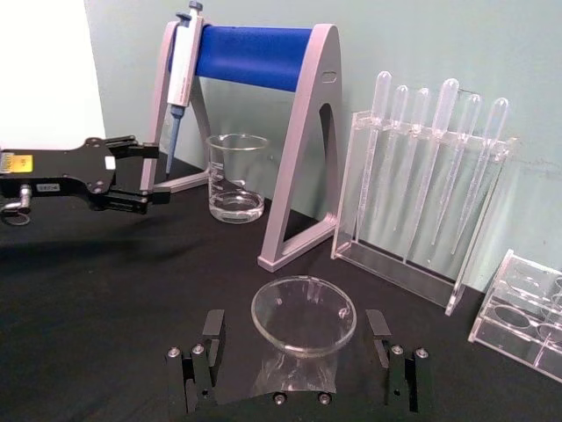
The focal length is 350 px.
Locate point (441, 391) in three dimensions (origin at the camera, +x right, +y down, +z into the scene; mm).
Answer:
(136, 152, 288)

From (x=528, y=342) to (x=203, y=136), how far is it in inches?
21.70

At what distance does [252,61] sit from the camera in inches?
16.54

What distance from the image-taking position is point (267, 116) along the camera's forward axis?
57.2cm

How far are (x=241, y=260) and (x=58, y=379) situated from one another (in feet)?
0.72

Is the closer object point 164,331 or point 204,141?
point 164,331

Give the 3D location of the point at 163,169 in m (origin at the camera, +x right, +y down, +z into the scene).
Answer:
(-0.233, -0.085, 0.699)

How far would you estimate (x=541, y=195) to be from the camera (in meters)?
0.34

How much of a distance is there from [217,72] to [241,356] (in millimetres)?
353

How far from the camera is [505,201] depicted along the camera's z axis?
368 millimetres

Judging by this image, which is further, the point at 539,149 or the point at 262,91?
the point at 262,91

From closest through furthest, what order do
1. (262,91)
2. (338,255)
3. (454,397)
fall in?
(454,397), (338,255), (262,91)

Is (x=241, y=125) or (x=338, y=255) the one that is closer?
(x=338, y=255)

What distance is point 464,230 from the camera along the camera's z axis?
401mm

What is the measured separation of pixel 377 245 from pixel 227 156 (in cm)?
24.2

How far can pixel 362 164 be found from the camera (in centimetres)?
41.7

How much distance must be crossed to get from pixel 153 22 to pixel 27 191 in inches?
21.40

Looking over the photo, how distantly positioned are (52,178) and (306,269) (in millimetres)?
287

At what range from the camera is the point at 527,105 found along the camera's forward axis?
330mm

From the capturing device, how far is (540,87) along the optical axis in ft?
1.05

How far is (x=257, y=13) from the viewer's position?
0.52 meters

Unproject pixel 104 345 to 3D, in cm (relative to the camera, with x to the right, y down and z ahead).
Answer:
(-15.6, 12.0, 30.7)

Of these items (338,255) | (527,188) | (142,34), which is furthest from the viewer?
(142,34)
